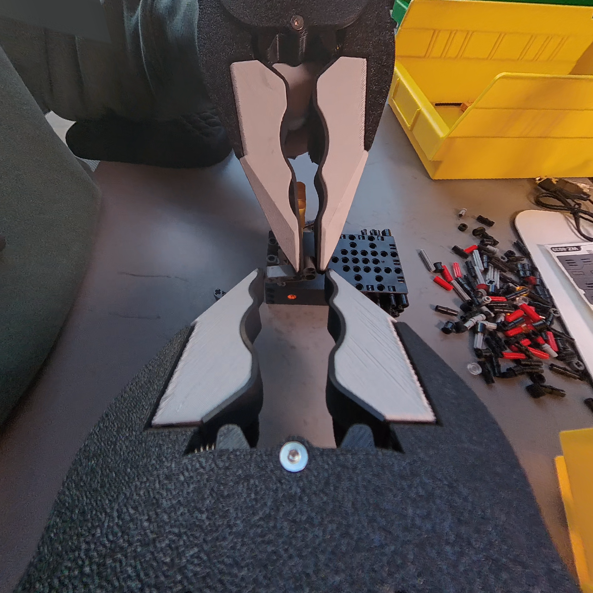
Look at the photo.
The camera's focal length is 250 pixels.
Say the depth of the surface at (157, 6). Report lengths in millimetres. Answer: Somewhere near 181 millimetres.
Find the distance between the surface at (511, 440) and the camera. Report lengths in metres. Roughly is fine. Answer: Looks like 0.16 metres.
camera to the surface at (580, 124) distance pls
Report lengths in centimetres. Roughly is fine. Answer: Around 24 centimetres.
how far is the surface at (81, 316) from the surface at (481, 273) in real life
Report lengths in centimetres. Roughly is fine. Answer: Around 33 centimetres, point to point.
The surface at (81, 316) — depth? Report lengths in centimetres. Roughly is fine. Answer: About 18 centimetres from the camera.
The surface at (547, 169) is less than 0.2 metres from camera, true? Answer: no
